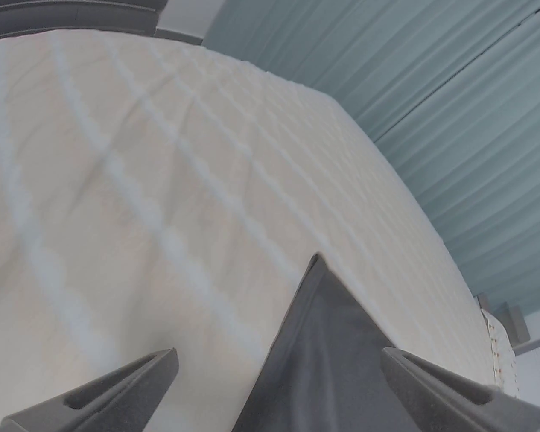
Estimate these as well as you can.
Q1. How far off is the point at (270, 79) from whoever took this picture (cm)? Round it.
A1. about 57 centimeters

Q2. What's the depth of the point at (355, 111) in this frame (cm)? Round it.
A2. about 132 centimeters

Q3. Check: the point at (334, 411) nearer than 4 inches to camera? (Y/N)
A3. N

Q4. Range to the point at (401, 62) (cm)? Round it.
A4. about 106 centimeters

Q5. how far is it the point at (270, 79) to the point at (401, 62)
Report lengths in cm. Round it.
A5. about 107 centimeters

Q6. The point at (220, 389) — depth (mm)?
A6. about 111 millimeters

